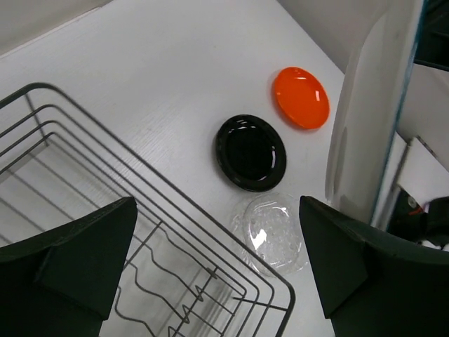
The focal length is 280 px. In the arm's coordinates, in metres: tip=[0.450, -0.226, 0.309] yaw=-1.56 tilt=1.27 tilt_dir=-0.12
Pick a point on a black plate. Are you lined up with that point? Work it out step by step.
Black plate: at (251, 152)
Going straight down, the gripper lands at: (143, 247)
Gap right in the image ~ 0.177 m
Gap up in the image ~ 0.175 m
Image right, in the arm's axes = (cos(yaw), sin(yaw)) = (cos(-1.56), sin(-1.56)) = (0.011, -1.000)
Image up, in the arm's axes = (-sin(yaw), cos(yaw)) = (1.000, 0.011)
Move = gap right * image right + gap up * image up = 0.177 * (0.011, -1.000) + 0.175 * (1.000, 0.011) = (0.177, -0.175) m
Goal = tip + move = (0.450, -0.226) + (0.177, -0.175) = (0.627, -0.401) m
Distance to move = sqrt(0.177**2 + (-0.175)**2) = 0.249 m
Lined up (within 0.02 m)? 0.249 >= 0.02, so no
